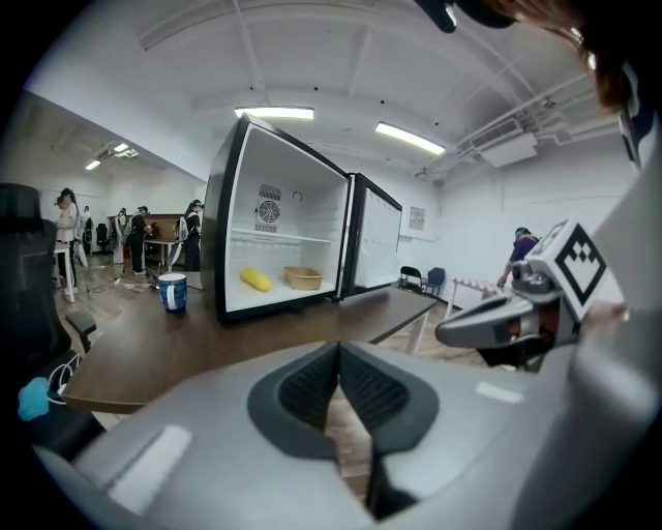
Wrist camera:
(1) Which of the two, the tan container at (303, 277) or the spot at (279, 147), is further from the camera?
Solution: The tan container at (303, 277) is further away.
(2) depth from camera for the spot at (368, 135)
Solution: The camera is 2543 mm from the spot at (368, 135).
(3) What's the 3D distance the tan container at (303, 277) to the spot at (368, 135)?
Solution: Close to 3409 mm.
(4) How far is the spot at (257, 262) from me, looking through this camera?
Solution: Its depth is about 553 mm.
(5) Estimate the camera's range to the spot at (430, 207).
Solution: 3566 mm from the camera.
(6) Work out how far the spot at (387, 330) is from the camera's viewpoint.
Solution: Somewhere near 412 mm.
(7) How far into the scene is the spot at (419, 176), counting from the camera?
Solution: Estimated at 3358 mm.
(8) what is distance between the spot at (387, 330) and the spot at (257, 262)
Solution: 503 mm
